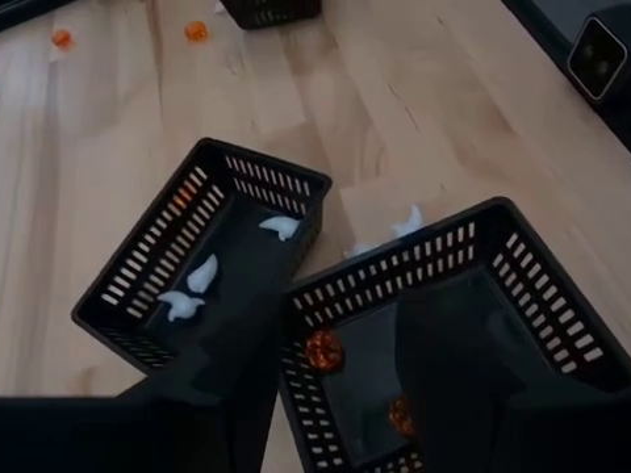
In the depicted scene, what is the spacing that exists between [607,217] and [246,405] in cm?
28.7

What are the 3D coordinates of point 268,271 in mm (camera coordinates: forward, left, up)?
(302, 33, -25)

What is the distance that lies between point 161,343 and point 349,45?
12.11 inches

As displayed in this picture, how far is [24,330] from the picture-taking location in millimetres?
327

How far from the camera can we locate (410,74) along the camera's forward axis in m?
0.36

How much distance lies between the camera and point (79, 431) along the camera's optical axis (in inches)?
1.36

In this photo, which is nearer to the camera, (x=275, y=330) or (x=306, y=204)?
(x=275, y=330)

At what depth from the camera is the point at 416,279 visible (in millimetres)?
266

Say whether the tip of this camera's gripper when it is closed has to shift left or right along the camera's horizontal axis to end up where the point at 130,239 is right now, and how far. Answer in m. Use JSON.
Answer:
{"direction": "left", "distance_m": 0.129}

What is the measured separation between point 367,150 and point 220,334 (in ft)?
0.92

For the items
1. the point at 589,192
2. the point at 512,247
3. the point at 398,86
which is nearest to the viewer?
the point at 512,247

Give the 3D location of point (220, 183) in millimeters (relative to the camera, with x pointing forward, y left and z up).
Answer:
(325, 73, 41)

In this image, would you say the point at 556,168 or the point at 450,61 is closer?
the point at 556,168

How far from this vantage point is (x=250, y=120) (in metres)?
0.38

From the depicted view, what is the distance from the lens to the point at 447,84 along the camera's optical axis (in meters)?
0.35

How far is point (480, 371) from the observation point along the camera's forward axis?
6.6 centimetres

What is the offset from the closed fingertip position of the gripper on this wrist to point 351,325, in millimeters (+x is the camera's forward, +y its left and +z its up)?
(163, -16, -37)

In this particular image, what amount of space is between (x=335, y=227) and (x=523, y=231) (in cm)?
12.8

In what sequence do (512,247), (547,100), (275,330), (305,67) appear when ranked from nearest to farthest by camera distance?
1. (275,330)
2. (512,247)
3. (547,100)
4. (305,67)

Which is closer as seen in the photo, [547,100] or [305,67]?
[547,100]

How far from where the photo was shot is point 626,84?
0.924 ft

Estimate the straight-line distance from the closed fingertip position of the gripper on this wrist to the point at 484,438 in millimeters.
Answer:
51

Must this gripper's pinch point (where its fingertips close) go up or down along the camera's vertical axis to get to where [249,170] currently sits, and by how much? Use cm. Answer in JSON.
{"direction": "up", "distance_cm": 6.8}

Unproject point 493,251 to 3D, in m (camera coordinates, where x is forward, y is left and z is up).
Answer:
(0.258, -0.107, -0.009)

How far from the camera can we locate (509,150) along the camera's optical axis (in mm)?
311

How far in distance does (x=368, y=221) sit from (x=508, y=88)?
0.515ft

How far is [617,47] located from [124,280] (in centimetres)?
35.2
